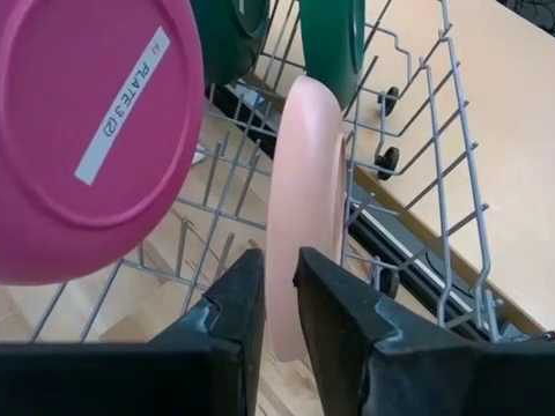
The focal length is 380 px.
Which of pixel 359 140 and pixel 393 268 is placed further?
pixel 359 140

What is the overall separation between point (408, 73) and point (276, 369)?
20.76 inches

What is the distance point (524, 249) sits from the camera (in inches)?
19.73

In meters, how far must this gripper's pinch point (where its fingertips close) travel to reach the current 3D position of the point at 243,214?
0.305

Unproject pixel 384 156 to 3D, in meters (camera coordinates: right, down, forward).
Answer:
(0.141, -0.069, 0.512)

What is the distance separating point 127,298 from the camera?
332 mm

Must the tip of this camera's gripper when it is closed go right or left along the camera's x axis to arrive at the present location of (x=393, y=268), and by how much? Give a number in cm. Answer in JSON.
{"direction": "right", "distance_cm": 11.5}

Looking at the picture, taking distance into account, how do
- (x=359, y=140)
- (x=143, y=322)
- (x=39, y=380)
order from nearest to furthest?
(x=39, y=380)
(x=143, y=322)
(x=359, y=140)

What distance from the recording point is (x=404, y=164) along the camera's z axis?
1.714 ft

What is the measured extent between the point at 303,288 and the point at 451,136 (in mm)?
569

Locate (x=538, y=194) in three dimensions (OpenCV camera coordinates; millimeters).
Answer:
(374, -19, 569)

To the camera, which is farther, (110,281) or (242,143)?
(242,143)

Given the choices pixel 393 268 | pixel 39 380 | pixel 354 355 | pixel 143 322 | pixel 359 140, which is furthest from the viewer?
pixel 359 140

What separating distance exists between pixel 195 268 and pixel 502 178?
0.465m

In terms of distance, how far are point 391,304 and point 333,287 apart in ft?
0.039

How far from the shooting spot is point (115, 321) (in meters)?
0.319

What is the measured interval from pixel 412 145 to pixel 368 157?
0.084m

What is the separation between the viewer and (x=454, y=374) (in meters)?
0.040

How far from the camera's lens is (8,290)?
1.008 ft

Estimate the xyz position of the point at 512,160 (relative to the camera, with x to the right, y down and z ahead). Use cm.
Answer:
(35.7, -7.4, 60.0)

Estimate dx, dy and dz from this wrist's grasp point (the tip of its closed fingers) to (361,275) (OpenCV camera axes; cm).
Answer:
(8.6, 5.4, 29.7)

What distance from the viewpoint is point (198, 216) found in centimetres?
39.5

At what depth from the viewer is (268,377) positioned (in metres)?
0.329

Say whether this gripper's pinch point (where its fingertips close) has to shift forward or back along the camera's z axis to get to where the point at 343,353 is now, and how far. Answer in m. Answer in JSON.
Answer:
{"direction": "back", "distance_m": 0.040}

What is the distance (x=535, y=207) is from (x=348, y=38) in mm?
394

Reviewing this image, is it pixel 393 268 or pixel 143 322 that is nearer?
pixel 143 322

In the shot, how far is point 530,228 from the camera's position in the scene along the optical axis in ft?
1.723
